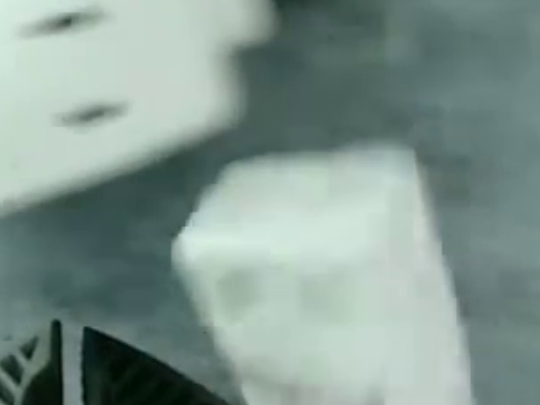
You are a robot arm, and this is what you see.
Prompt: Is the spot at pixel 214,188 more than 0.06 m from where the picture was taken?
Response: yes

